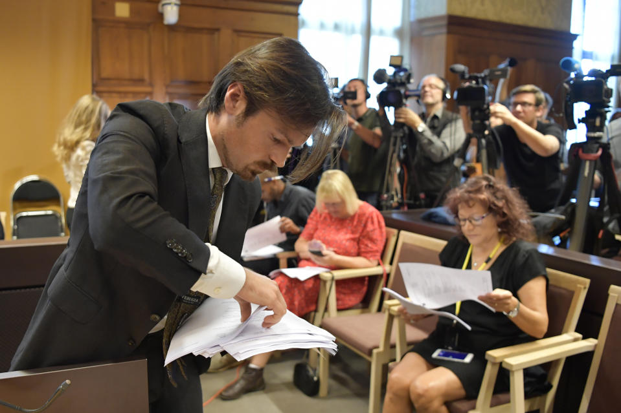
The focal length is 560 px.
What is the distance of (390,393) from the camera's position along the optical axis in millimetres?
2039

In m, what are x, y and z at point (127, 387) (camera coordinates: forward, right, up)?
(0.89, -0.29, -0.29)

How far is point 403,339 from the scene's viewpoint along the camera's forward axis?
229cm

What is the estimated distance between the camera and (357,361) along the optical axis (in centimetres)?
319

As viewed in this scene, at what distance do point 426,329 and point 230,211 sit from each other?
1694mm

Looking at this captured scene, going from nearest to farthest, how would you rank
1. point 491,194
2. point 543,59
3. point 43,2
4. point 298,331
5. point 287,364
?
point 298,331 < point 491,194 < point 287,364 < point 43,2 < point 543,59

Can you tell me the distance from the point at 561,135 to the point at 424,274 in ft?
5.00

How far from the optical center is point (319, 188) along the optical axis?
9.96 ft

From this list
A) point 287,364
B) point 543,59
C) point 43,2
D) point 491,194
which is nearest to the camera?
point 491,194

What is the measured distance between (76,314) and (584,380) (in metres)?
1.80

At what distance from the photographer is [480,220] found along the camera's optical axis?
2.10 meters

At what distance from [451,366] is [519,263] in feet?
1.44

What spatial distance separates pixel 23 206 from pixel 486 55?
4979 millimetres

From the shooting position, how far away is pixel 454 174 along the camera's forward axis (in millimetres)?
3256

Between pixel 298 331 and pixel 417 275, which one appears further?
pixel 417 275

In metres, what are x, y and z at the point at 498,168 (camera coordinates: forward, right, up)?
(3.05, 1.03, 0.21)

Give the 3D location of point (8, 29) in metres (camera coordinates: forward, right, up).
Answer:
(4.37, -2.36, 1.39)

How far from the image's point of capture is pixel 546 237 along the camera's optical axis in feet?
8.61

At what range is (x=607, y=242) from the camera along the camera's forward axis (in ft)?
8.53

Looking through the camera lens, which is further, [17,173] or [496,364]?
[17,173]

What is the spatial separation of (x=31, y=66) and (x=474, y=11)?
4.53 m

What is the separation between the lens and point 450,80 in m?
6.06

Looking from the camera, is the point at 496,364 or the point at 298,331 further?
the point at 496,364
